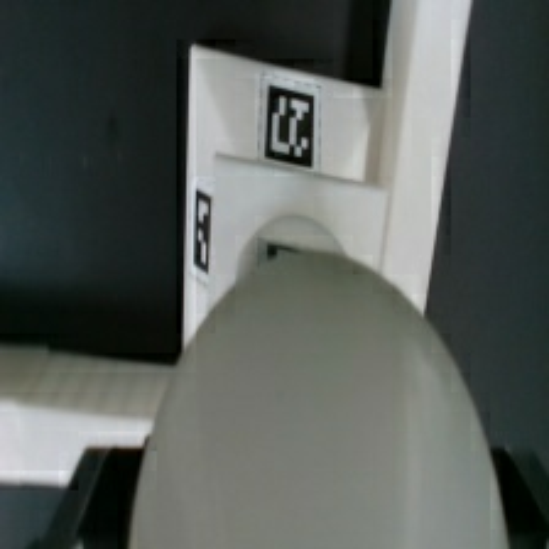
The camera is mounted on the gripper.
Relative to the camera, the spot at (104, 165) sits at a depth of 0.178 metres.
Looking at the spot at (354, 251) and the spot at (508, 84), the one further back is the spot at (508, 84).
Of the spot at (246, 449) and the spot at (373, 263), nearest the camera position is the spot at (246, 449).
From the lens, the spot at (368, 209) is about 0.127 metres away.
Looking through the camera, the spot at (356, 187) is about 0.126 metres away.
